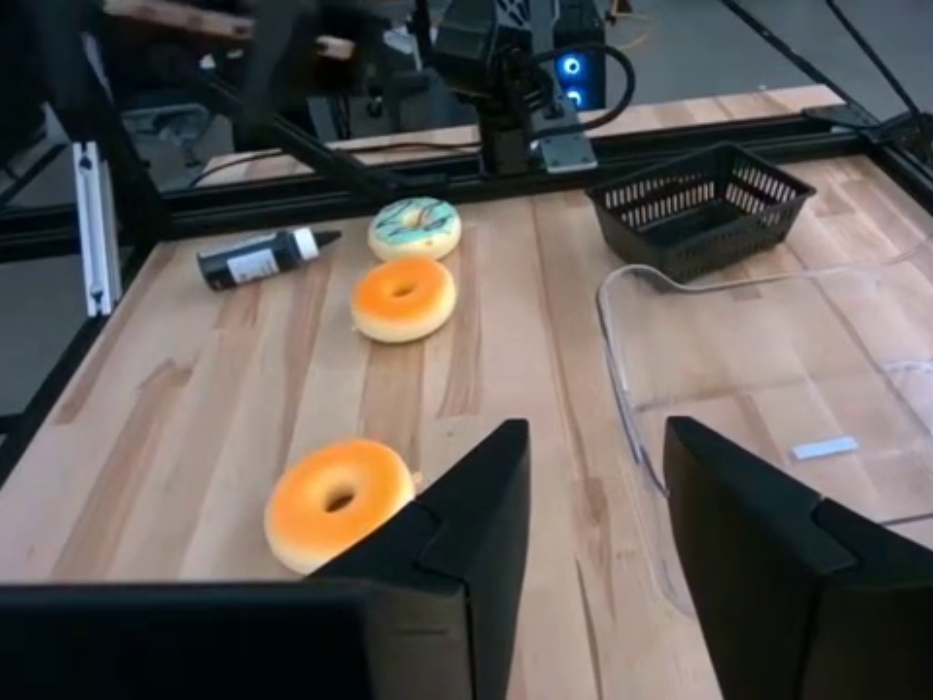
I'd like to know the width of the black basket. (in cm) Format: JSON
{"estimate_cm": 16.2}

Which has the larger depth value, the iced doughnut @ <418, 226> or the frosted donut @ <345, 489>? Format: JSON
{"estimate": "iced doughnut"}

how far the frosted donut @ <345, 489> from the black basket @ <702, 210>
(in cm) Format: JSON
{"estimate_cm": 39.5}

